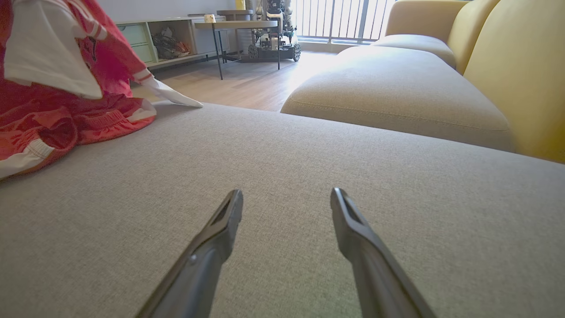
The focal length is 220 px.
Let me know the depth of the garment at (53, 79).
A. 84 cm B. 37 cm C. 24 cm D. 55 cm
C
What's the distance to point (336, 34) from the camera position?
A. 344 cm B. 41 cm C. 83 cm D. 169 cm
A
What is the true 3D distance from the garment at (53, 79) to point (199, 204)?
A. 4 cm B. 13 cm C. 7 cm D. 24 cm
D
What is the depth value of point (323, 102)?
A. 55 cm B. 117 cm
A
Guess how far point (43, 296) is from the lens.
A. 5 cm B. 8 cm C. 14 cm
C
which is deeper point (343, 70) or point (199, 204)
A. point (343, 70) B. point (199, 204)
A
Give me the depth of point (117, 186).
A. 43 cm B. 11 cm C. 22 cm D. 5 cm
C
How far away does point (321, 79) sit from the point where this was shot?
A. 16 cm B. 132 cm C. 33 cm D. 66 cm
D
